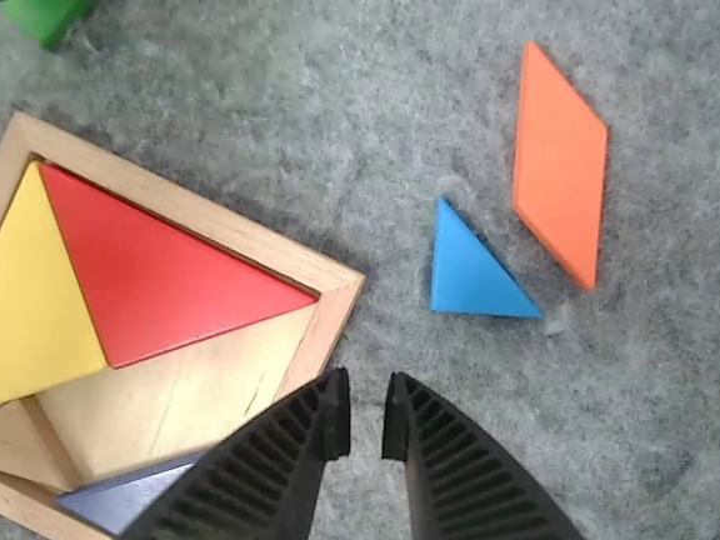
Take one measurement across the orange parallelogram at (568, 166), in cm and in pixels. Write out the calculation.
Physical size: about 2.6 cm
Edge pixels: (516, 162), (604, 169)
Apparent size = sqrt((604 - 516)^2 + (169 - 162)^2) = 88 px
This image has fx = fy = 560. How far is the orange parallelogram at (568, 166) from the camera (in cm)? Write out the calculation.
Distance from the camera = focal length * physical size / apparent size = 560 * 2.6 / 88 = 16.5 cm
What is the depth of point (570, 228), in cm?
16.6
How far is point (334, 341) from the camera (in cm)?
17.4
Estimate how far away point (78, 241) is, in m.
0.172
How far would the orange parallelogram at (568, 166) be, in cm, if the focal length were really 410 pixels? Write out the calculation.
Distance from the camera = focal length * physical size / apparent size = 410 * 2.6 / 88 = 12.1 cm
